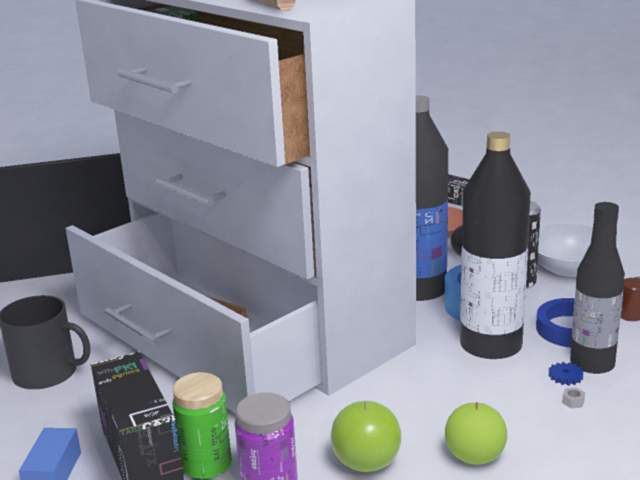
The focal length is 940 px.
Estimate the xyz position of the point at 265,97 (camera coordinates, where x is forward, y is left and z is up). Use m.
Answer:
(1.056, 0.061, 0.160)

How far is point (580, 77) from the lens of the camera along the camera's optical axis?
8.257 feet

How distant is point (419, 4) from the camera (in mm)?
3460

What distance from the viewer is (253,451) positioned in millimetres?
1031

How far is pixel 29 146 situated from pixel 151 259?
0.861 m

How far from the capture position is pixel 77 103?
251.5cm

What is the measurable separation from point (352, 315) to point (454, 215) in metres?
0.535

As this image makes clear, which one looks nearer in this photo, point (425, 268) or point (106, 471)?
point (106, 471)

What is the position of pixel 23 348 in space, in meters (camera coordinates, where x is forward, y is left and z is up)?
(1.261, 0.396, -0.145)

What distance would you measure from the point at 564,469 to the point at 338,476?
0.261 meters

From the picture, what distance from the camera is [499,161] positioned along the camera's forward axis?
120.6 cm

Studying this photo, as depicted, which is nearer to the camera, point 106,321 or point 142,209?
point 106,321

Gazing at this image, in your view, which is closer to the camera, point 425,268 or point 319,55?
point 319,55

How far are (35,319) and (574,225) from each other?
87.3cm

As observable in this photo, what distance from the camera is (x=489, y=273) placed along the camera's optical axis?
1.248 meters

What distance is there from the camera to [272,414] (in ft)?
3.382

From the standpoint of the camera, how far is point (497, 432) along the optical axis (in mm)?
1074

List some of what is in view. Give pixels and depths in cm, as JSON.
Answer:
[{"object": "jar", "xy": [265, 438], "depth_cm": 102.3}, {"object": "gear", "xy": [565, 373], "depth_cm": 125.0}]
